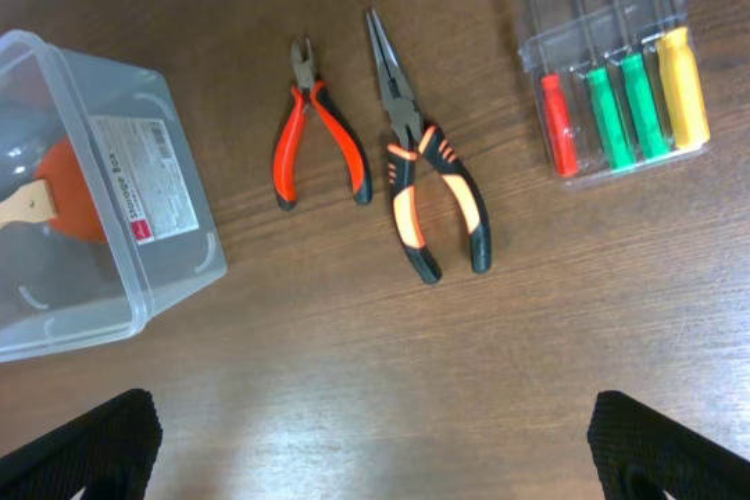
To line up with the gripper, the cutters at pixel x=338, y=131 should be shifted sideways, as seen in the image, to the right.
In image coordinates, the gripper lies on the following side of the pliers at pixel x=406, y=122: left.
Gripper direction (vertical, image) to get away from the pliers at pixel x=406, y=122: down.
